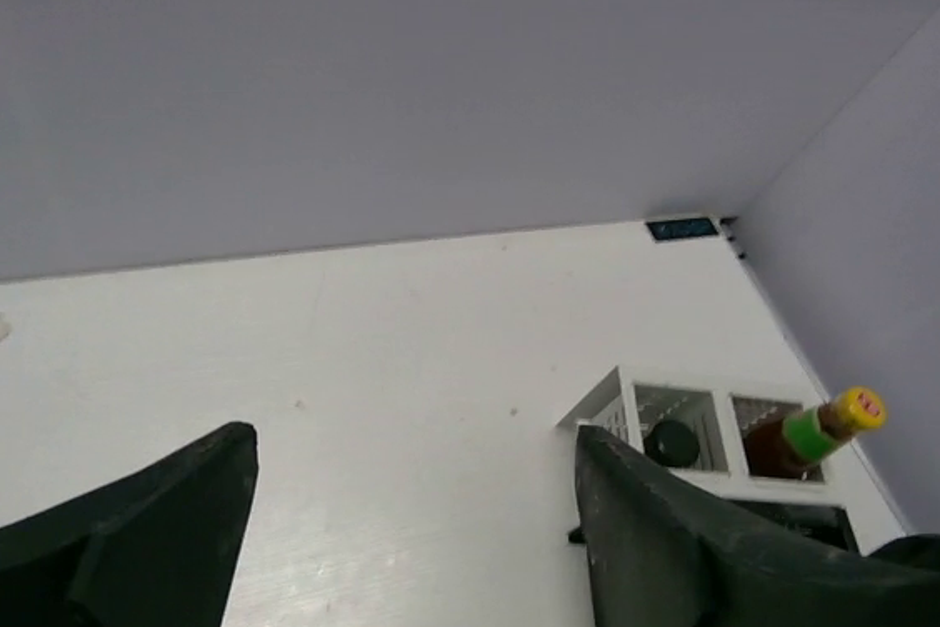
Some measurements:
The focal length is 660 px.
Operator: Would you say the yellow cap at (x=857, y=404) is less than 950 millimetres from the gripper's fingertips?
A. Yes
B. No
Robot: A
